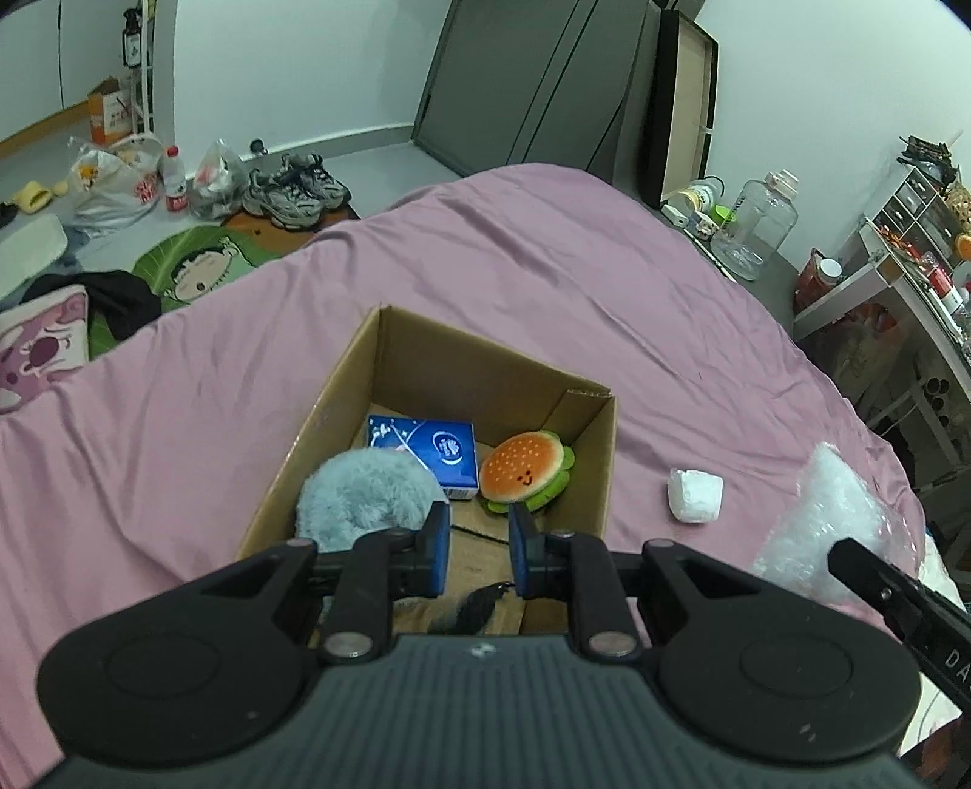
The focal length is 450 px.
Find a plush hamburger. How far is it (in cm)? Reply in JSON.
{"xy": [527, 470], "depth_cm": 27.3}
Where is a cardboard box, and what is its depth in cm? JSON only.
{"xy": [412, 365], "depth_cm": 28.3}
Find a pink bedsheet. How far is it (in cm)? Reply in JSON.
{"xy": [136, 472], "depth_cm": 23.1}
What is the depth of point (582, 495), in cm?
24.4
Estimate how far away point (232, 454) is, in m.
0.267
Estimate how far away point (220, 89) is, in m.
0.814
